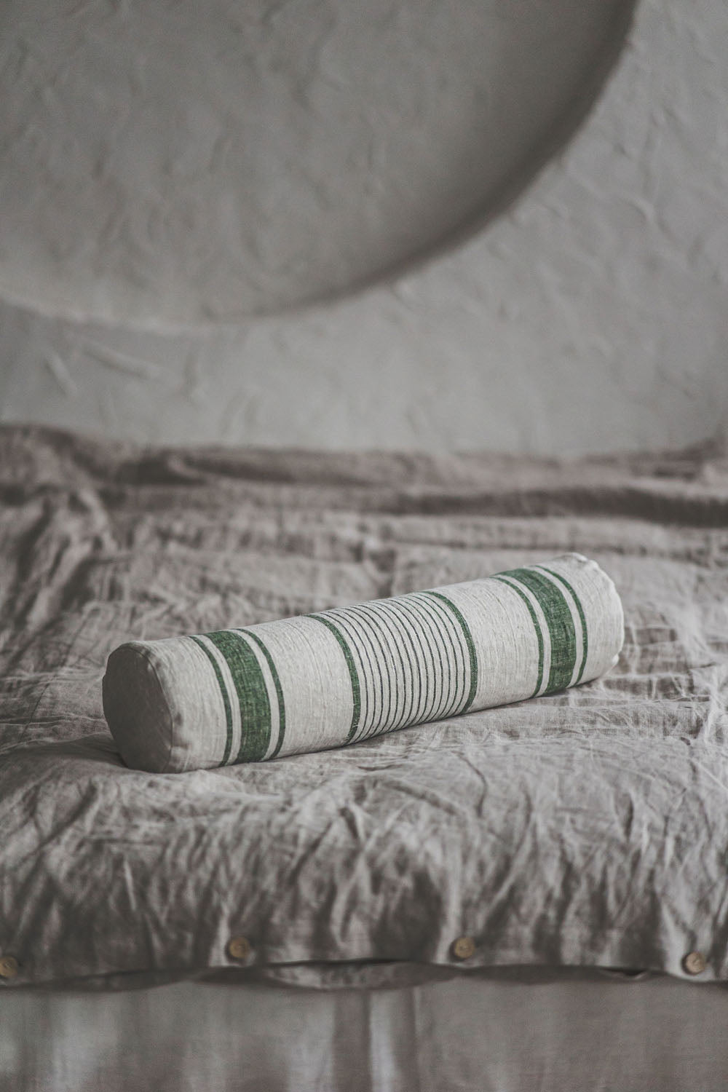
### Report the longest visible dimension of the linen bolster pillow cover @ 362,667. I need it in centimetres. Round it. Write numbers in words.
thirty-nine centimetres

